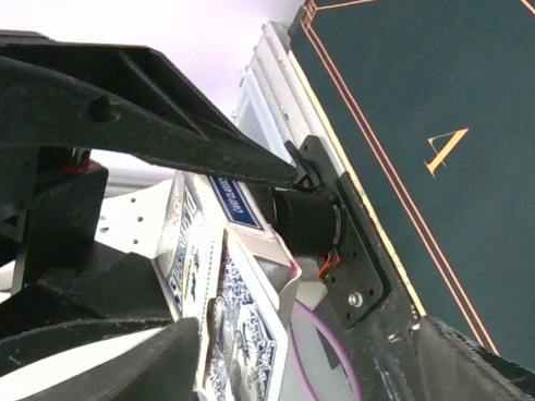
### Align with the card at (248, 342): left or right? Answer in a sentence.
Horizontally, the card at (248, 342) is offset from the gripper to the left.

